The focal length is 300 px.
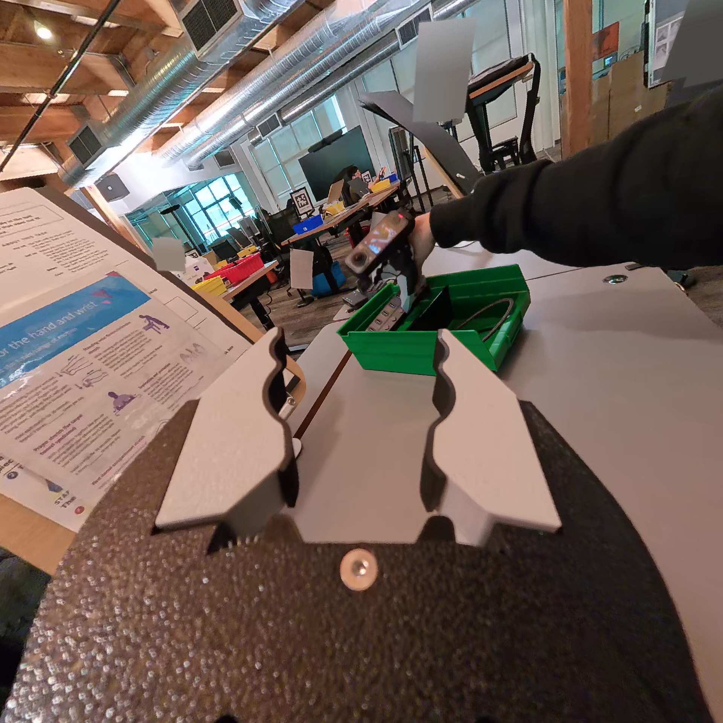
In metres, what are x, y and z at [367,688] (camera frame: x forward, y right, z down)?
(0.039, 0.001, 0.042)

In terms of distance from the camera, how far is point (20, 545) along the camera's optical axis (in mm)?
254

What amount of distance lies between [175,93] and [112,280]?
4.695 m

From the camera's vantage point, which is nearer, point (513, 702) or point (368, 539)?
point (513, 702)

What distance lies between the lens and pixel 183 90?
11.522ft

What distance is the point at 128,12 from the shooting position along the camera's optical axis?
290.8 cm

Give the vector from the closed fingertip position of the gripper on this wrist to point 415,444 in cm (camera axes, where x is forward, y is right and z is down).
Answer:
(27.4, 7.6, 13.1)

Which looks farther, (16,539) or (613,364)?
(613,364)

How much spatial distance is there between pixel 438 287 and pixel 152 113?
5.030 metres

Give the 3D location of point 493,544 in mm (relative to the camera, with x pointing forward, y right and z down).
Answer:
(62, 27, 38)

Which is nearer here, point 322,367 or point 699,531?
point 699,531

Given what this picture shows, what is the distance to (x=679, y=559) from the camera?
234 mm

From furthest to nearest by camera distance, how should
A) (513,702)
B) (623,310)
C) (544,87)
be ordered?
(544,87), (623,310), (513,702)

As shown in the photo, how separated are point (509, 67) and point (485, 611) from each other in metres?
3.026

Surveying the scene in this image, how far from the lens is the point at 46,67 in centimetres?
332.4

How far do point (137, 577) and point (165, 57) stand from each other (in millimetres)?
5043

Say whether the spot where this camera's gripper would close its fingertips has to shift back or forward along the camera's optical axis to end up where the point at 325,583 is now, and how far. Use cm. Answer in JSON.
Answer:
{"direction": "back", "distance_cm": 10.4}

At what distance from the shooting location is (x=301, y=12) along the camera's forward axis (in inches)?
177.32

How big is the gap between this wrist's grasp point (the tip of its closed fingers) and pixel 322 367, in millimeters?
583

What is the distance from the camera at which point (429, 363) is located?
512 mm

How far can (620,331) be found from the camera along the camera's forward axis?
1.469 ft

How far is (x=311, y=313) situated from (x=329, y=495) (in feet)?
10.443

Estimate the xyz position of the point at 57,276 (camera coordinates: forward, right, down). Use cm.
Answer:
(36.4, -36.5, -10.2)

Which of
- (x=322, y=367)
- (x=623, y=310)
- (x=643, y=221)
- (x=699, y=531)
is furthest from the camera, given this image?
(x=322, y=367)

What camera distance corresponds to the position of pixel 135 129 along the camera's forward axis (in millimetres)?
3911

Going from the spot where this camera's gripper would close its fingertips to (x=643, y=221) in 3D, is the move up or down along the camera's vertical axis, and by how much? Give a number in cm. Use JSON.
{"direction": "up", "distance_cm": 13.6}

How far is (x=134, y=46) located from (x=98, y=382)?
5867 millimetres
